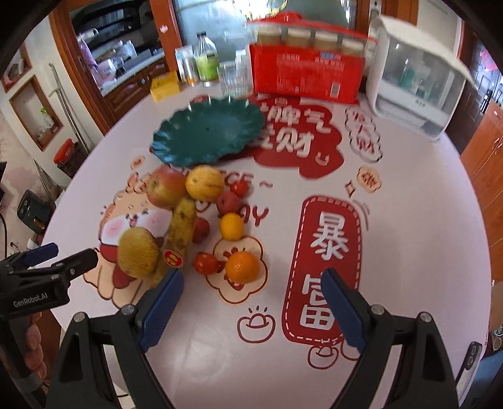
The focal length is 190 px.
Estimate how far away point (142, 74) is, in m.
1.071
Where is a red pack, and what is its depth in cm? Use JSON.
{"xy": [305, 72], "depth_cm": 35.7}
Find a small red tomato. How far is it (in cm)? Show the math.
Location: (206, 263)
Edges: (194, 259), (218, 268)
Size in the image = √((218 − 194)² + (268 − 259)²) = 26 px
Physical size ≈ 3.2 cm
Distance from the camera = focal length × physical size / size in the image = 190 × 3.2 / 26 = 23.4 cm
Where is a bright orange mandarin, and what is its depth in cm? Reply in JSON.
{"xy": [242, 267], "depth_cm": 20.5}
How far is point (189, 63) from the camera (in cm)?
46.7
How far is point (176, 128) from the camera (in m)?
0.384
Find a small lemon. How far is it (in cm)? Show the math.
Location: (232, 226)
Edges: (231, 212), (231, 241)
Size in the image = 241 − 212 = 29 px
Physical size ≈ 3.6 cm
Distance from the camera = focal length × physical size / size in the image = 190 × 3.6 / 29 = 23.6 cm
